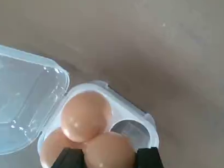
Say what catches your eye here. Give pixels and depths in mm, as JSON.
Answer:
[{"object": "orange-brown egg", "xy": [106, 160], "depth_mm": 125}]

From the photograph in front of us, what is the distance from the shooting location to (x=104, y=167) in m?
0.12

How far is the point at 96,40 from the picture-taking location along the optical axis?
0.23 meters

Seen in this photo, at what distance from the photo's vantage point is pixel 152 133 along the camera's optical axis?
20.0cm

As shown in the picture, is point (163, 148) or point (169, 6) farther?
point (163, 148)

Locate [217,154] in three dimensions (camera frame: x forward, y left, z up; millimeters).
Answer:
(224, -116, -77)

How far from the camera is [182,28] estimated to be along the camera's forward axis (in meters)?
0.21

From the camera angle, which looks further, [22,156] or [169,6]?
[22,156]

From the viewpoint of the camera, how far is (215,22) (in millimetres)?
201

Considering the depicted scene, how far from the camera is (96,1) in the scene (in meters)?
0.22

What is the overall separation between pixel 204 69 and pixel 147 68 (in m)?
0.06

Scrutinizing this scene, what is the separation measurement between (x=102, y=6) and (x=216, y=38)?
0.12m

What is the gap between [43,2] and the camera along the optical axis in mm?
229

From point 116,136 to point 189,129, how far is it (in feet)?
0.40

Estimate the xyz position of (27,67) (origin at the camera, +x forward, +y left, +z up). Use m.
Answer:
(0.191, 0.074, 0.015)

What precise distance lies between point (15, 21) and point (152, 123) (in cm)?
18.5

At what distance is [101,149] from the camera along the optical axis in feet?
0.42

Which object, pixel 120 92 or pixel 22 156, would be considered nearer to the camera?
pixel 120 92
